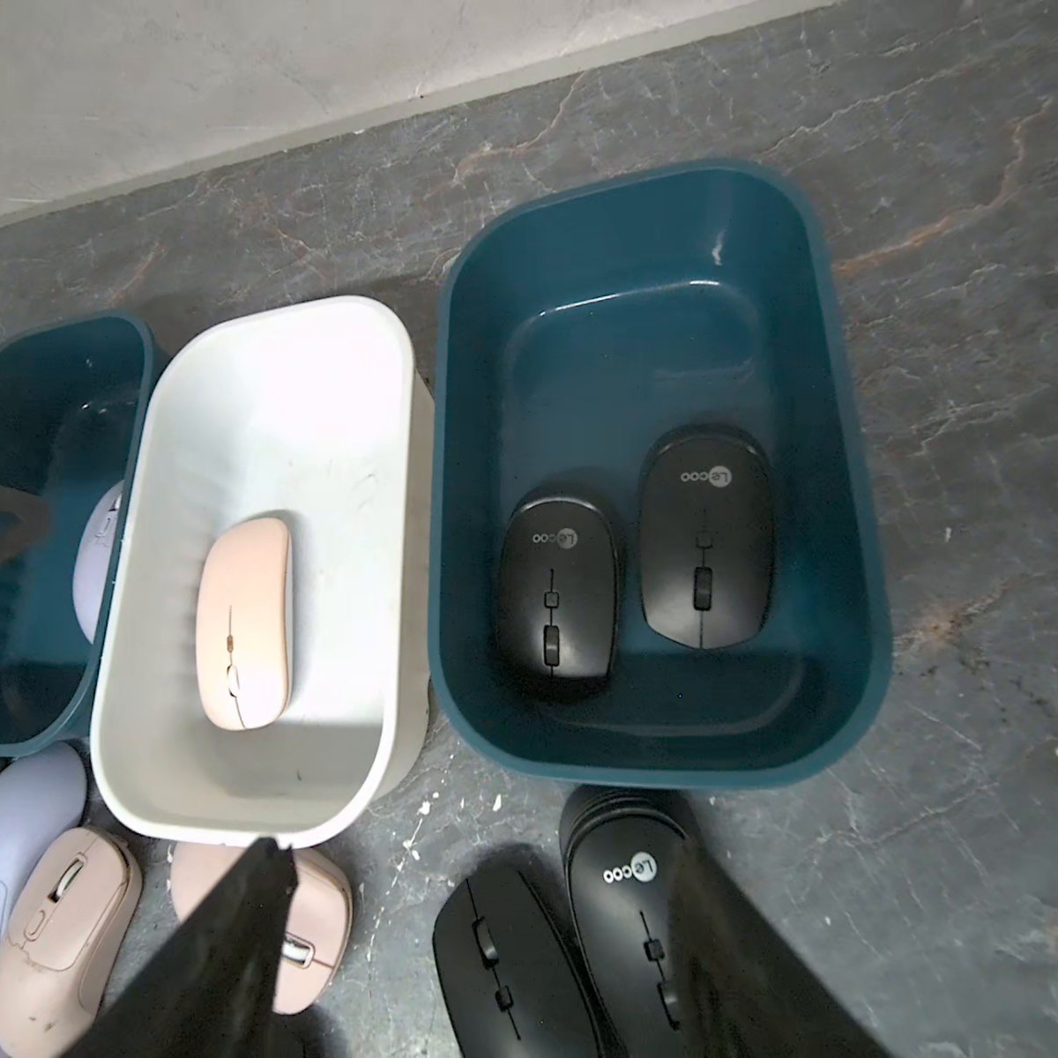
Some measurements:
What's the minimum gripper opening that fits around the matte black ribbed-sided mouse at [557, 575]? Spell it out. Two inches
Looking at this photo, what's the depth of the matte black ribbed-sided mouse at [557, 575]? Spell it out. Ten inches
